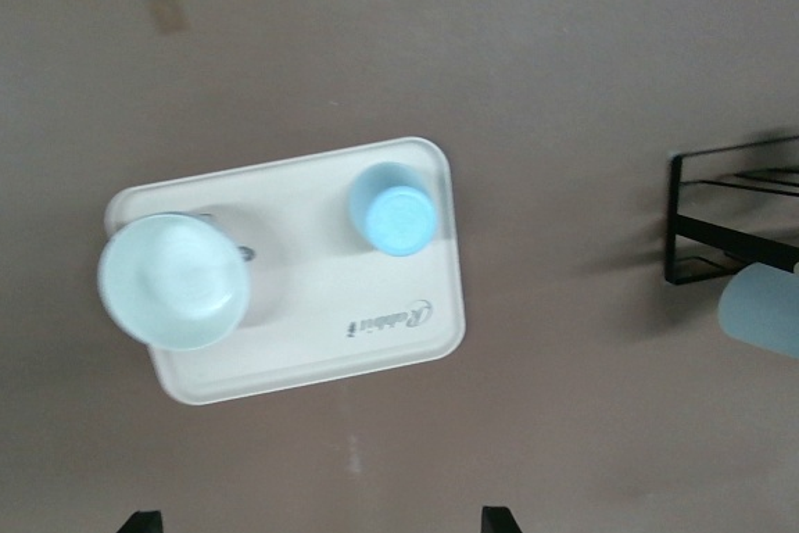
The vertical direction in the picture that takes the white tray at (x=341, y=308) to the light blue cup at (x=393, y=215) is up.
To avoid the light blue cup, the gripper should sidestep left.
